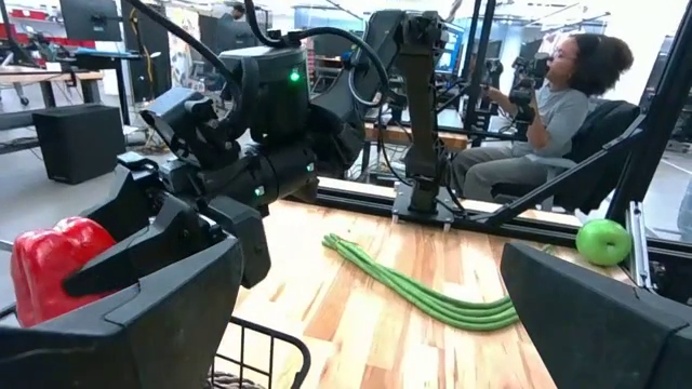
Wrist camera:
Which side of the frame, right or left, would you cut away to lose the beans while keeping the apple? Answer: left
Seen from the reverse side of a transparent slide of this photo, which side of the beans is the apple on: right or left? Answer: left
